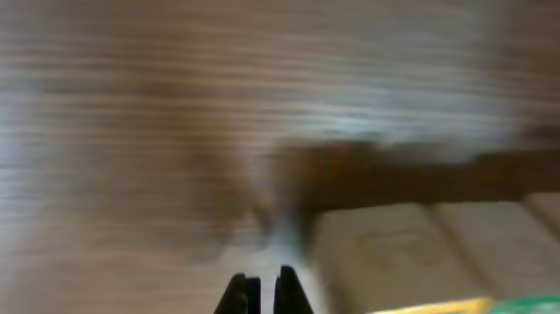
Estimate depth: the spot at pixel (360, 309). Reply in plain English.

The spot at pixel (360, 309) lies at roughly 7 centimeters from the camera.

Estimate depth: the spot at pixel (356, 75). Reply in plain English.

The spot at pixel (356, 75) lies at roughly 7 centimeters from the camera.

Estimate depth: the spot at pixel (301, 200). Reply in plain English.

The spot at pixel (301, 200) lies at roughly 9 centimeters from the camera.

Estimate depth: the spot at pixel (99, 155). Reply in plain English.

The spot at pixel (99, 155) lies at roughly 7 centimeters from the camera.

